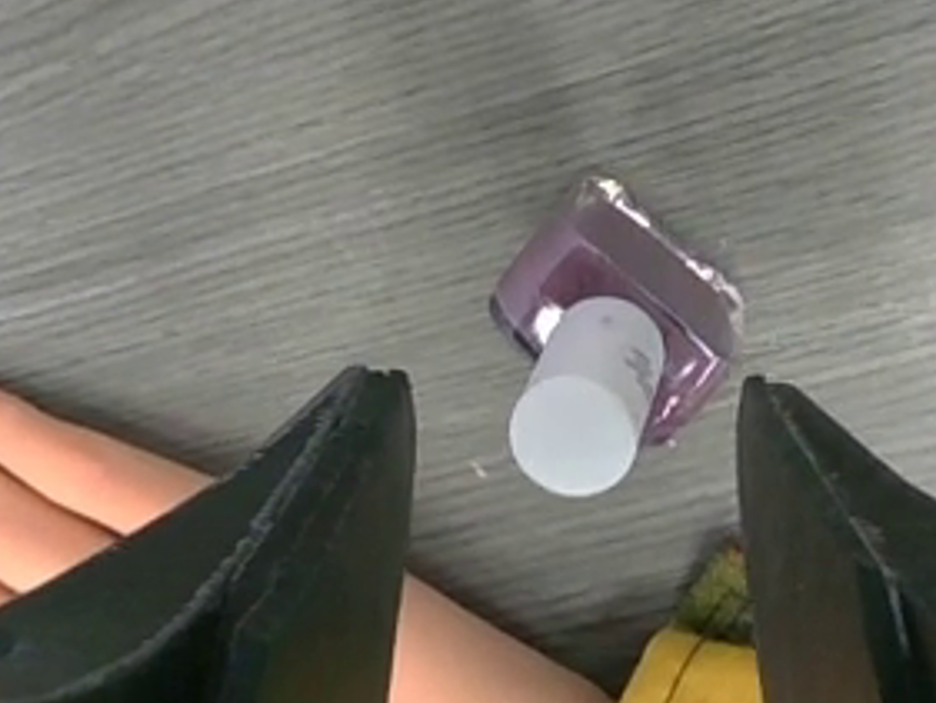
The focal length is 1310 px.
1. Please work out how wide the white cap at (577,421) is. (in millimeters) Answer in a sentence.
The estimated width of the white cap at (577,421) is 15 mm.
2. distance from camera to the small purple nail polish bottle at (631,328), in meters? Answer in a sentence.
Relative to the camera, the small purple nail polish bottle at (631,328) sits at a depth of 0.173 m.
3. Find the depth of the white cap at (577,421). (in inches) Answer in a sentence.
Along the camera's viewing axis, the white cap at (577,421) is 6.1 in out.
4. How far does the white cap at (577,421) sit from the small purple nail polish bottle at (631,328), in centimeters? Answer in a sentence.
Measured point to point, the small purple nail polish bottle at (631,328) and the white cap at (577,421) are 2.2 cm apart.
